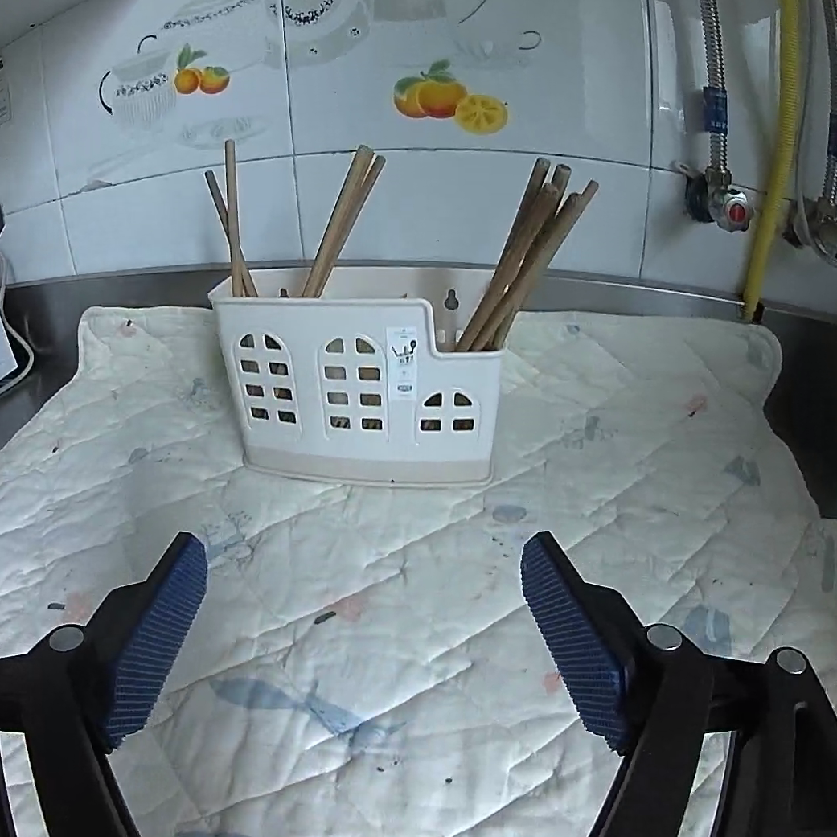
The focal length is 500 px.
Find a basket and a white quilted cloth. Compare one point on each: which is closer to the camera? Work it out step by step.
Basket: at (342, 383), depth ~ 32.1 cm
White quilted cloth: at (363, 728), depth ~ 20.4 cm
Depths: 20.4 < 32.1
Closer: white quilted cloth
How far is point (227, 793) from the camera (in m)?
0.17
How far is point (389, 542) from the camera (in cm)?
31.0
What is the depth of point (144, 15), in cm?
35.9
